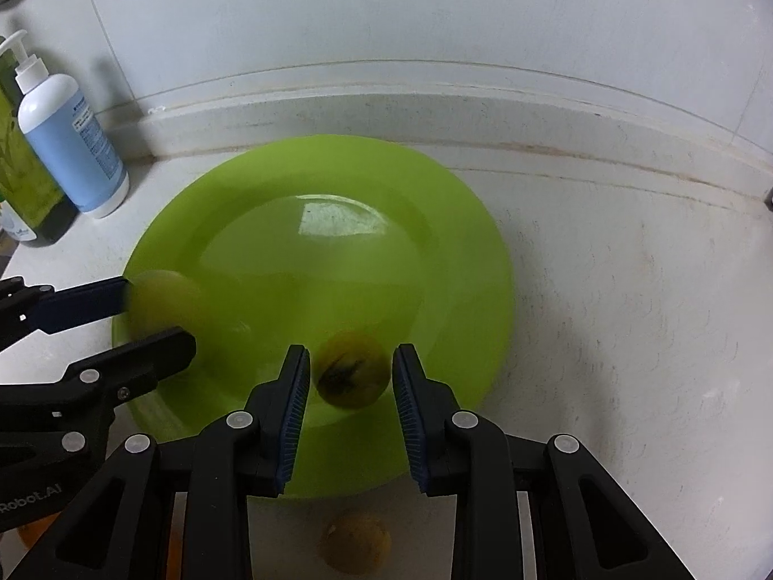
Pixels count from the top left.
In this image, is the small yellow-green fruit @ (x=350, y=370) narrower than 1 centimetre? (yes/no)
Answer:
No.
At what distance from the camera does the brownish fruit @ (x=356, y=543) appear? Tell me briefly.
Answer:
About 9.6 centimetres.
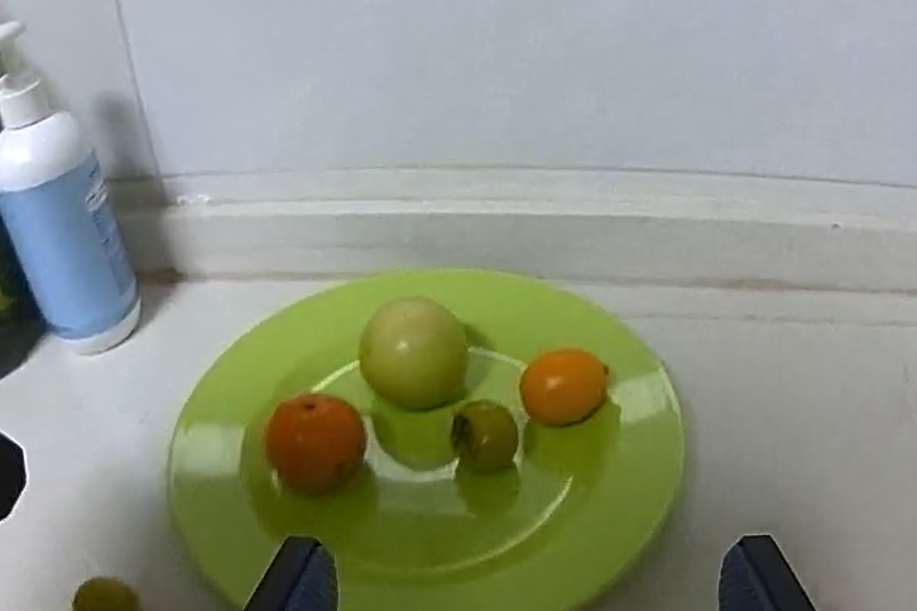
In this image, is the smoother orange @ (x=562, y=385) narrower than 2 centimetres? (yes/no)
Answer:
No.
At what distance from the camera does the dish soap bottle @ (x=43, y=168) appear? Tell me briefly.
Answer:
About 32.4 centimetres.
